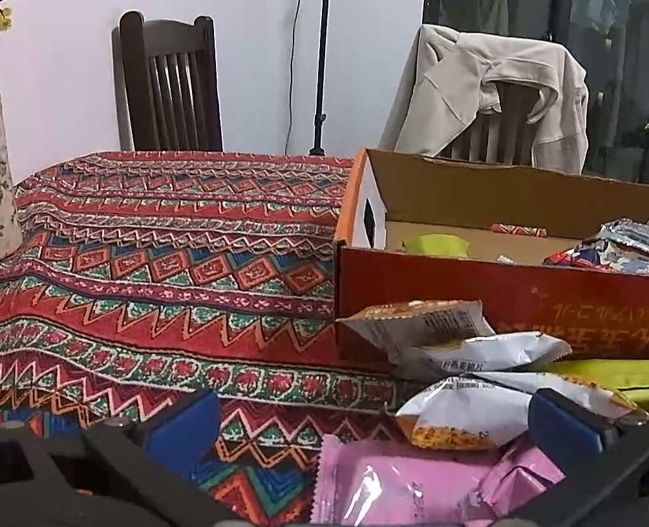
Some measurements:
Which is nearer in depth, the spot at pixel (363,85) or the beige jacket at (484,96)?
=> The beige jacket at (484,96) is in front.
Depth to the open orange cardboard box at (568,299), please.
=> The camera is 0.23 metres from the open orange cardboard box at (568,299).
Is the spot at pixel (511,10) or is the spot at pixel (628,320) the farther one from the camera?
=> Probably the spot at pixel (511,10).
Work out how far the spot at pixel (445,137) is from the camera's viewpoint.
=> Roughly 1.23 metres.
